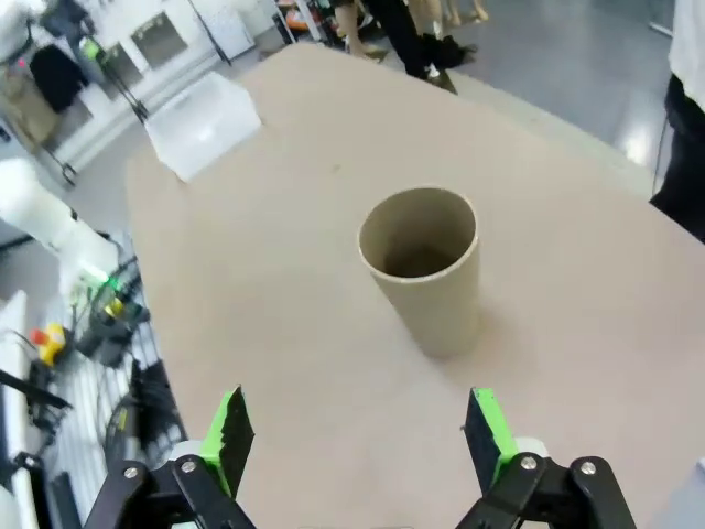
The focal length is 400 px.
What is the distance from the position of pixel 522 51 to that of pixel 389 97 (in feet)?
6.629

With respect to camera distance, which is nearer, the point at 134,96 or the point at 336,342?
the point at 336,342

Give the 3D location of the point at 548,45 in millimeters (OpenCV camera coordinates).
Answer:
(1231, -1477, 2022)

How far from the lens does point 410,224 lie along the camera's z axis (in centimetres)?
31.4

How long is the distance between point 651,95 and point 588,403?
7.168 ft

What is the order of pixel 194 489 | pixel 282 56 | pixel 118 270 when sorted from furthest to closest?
pixel 282 56 → pixel 118 270 → pixel 194 489

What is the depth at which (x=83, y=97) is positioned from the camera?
2830mm

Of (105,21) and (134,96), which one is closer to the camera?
(105,21)

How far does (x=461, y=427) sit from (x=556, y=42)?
8.712 feet

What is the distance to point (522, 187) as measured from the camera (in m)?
0.455

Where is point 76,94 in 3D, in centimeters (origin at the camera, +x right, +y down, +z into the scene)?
(-249.7, -165.8, 270.0)

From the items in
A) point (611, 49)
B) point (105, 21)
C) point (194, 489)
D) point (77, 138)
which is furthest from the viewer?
point (77, 138)

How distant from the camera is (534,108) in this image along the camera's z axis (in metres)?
1.727

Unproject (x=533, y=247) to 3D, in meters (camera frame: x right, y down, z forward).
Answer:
(0.197, -0.034, 0.407)

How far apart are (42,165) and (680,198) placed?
167.02 inches

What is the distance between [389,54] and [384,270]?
102.69 inches

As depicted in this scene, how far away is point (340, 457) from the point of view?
0.350m

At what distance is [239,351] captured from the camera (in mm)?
454

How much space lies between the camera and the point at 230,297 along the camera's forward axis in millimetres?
507

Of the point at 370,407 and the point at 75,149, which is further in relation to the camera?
the point at 75,149

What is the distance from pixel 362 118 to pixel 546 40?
7.467ft

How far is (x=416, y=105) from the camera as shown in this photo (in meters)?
0.613

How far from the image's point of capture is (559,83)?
1.791m
